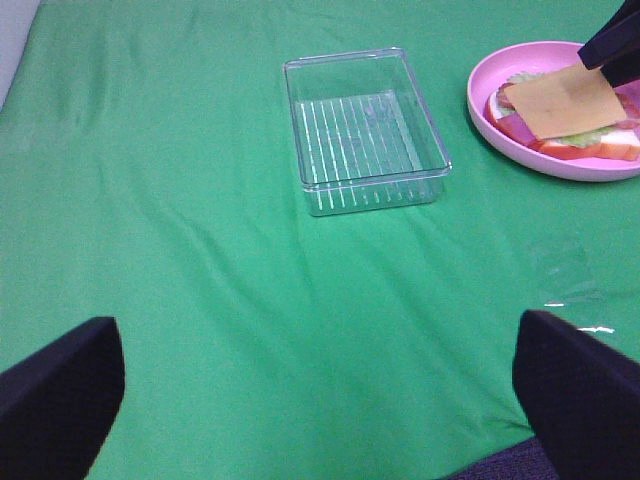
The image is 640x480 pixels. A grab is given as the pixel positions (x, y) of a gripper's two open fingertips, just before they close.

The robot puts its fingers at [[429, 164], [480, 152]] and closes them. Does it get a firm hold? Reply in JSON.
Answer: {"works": false, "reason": "off_balance"}

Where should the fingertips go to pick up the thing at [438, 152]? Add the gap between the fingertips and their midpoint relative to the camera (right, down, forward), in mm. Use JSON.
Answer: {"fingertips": [[389, 119], [441, 117]], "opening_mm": 52, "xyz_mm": [100, -102, 509]}

